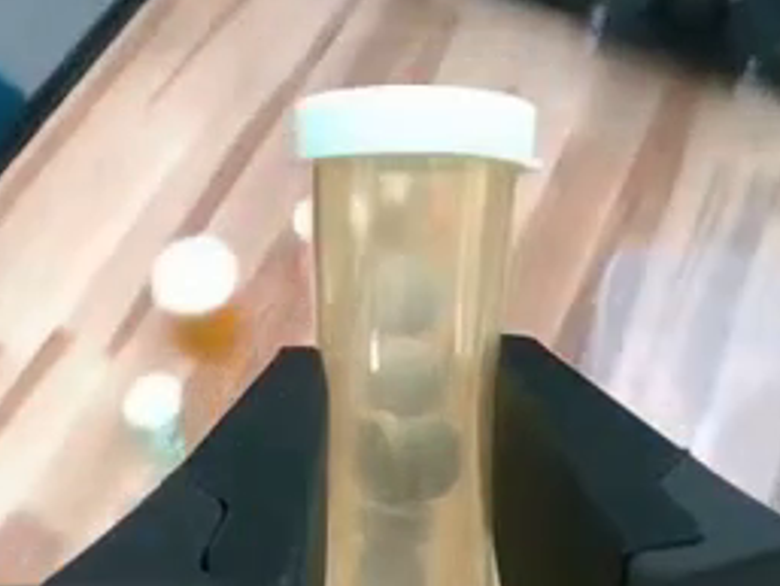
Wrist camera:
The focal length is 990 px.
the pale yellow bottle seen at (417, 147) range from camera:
0.097 m
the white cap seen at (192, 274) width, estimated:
0.044 m
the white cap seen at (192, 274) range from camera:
0.530 m
